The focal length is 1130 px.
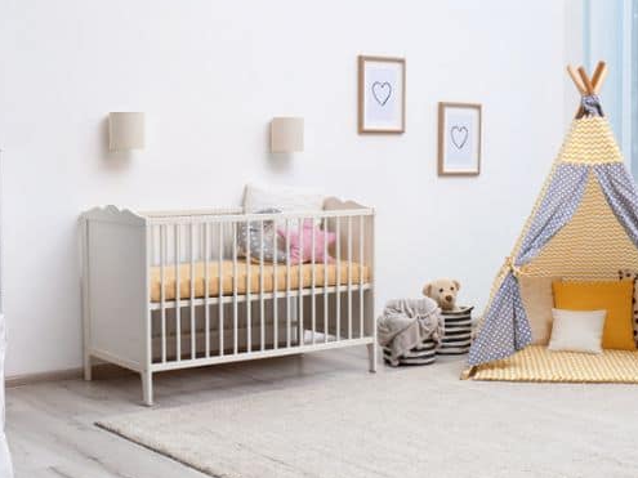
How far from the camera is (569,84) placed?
6.34 metres

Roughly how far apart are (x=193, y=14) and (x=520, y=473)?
101 inches

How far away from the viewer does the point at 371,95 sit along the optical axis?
5.49 metres

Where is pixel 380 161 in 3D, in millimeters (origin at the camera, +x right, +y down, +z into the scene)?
(304, -380, 5567)

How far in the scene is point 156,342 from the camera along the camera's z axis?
467cm

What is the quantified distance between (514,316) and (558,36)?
223 centimetres

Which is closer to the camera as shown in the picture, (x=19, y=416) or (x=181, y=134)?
(x=19, y=416)

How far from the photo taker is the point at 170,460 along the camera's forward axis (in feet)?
11.3

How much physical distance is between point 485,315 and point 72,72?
196 centimetres

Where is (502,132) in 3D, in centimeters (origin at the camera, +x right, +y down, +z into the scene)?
(98, -58, 611)

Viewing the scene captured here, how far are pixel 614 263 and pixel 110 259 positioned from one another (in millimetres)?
2234

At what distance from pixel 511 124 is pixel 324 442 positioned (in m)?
3.01

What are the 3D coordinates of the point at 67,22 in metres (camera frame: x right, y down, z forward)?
(-1.01, -0.87, 4.53)

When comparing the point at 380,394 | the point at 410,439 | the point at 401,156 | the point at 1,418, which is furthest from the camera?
the point at 401,156

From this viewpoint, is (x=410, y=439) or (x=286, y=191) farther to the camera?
(x=286, y=191)

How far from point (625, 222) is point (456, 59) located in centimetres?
148

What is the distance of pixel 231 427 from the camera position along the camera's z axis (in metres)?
3.82

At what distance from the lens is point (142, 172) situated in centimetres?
475

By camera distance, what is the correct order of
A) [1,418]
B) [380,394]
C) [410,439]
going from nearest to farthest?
[1,418], [410,439], [380,394]

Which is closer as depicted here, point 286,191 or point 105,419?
point 105,419

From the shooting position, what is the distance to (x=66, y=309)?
4644 mm

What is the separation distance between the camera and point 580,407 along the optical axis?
4.09 metres

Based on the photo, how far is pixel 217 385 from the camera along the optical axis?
15.0 ft
